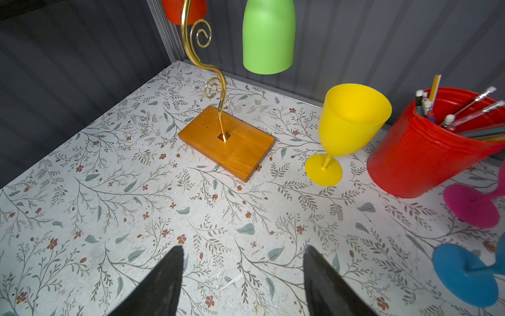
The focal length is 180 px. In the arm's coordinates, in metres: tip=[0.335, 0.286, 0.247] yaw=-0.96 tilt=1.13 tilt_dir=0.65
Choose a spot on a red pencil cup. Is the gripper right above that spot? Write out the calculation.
Red pencil cup: pixel (421, 154)
Spot straight below the gripper: (252, 286)
Gap right in the image ≈ 0.254 m
Gap up in the image ≈ 0.138 m
Image right, in the arm's axes = (cos(yaw), sin(yaw)) = (cos(-0.96), sin(-0.96)) = (0.574, -0.819)
Image up, in the arm's axes = (-sin(yaw), cos(yaw)) = (0.819, 0.574)
Move = gap right × image right + gap up × image up = 0.254 × (0.574, -0.819) + 0.138 × (0.819, 0.574) = (0.259, -0.129) m
New position = tip + move = (0.335, 0.286) + (0.259, -0.129) = (0.594, 0.157) m
Distance to move = √(0.259² + (-0.129)²) = 0.289 m
Lined up (within 0.02 m)? 0.289 ≥ 0.02, so no
